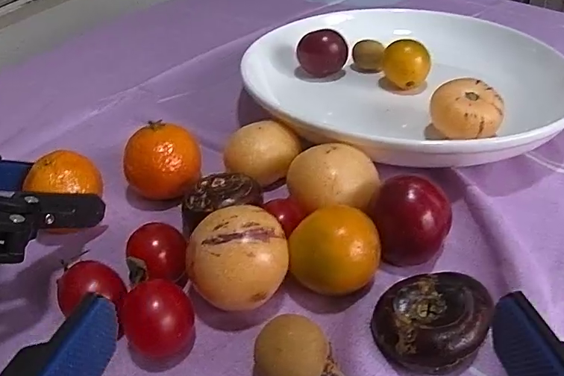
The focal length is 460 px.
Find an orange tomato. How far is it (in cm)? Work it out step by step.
Location: (335, 250)
Endpoints: (334, 204), (334, 296)
Size in pixels = 296 - 204 = 92 px
Actual size ≈ 3.8 cm
Distance = focal length · actual size / size in pixels = 460 · 3.8 / 92 = 19.0 cm
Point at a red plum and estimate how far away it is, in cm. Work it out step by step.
Location: (412, 220)
Endpoints: (397, 175), (427, 261)
Size in pixels = √((427 - 397)² + (261 - 175)²) = 91 px
Actual size ≈ 4.1 cm
Distance = focal length · actual size / size in pixels = 460 · 4.1 / 91 = 20.7 cm
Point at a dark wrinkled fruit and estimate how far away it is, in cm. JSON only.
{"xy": [434, 322], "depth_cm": 15.9}
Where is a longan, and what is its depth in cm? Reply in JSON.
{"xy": [292, 352], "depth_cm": 15.1}
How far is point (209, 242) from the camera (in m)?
0.174
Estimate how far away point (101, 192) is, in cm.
24.5
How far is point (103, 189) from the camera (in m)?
0.249
